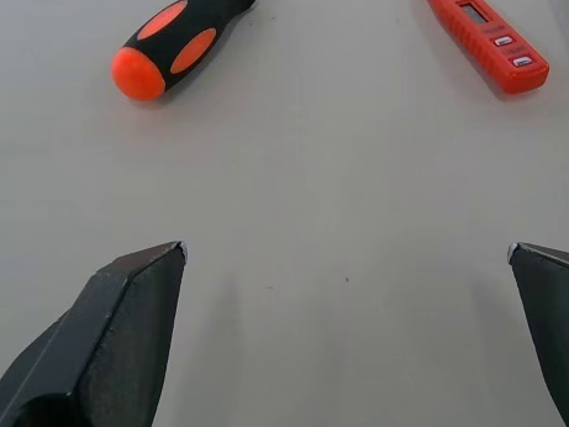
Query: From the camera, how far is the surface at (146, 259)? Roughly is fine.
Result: 0.09 m.
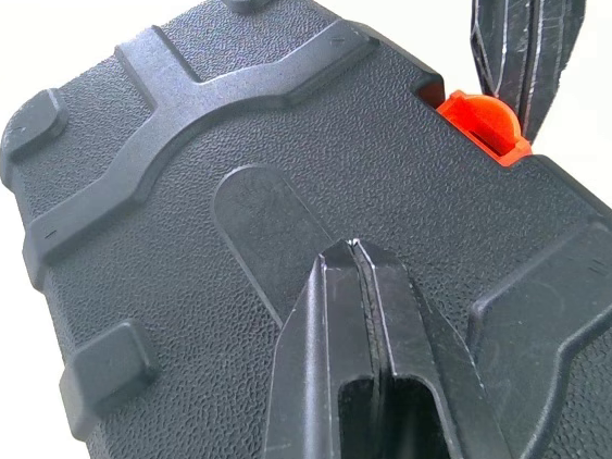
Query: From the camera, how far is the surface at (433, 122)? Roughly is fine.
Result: 0.13 m.
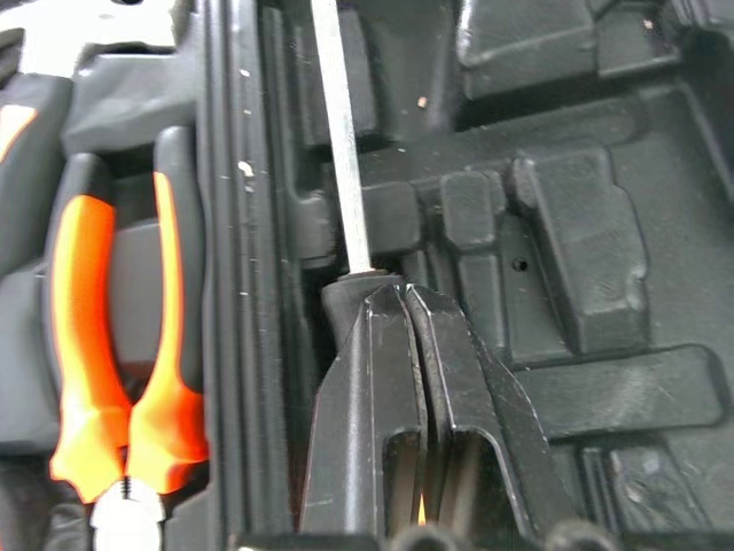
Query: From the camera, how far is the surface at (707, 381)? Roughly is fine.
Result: 0.11 m.
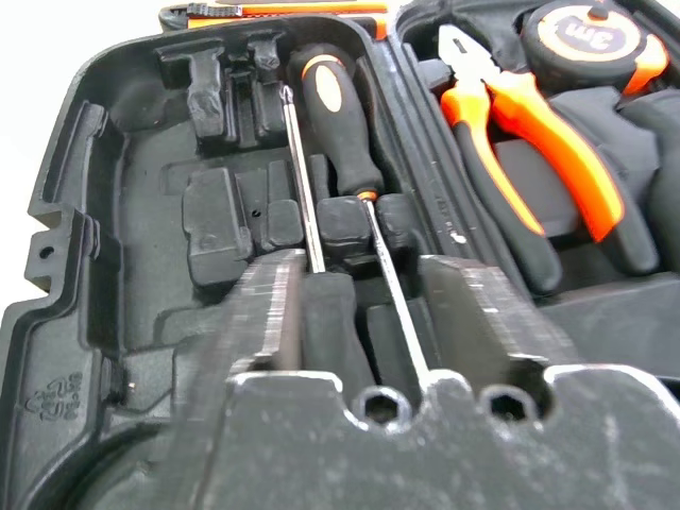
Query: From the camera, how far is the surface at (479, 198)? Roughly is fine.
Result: 0.15 m.
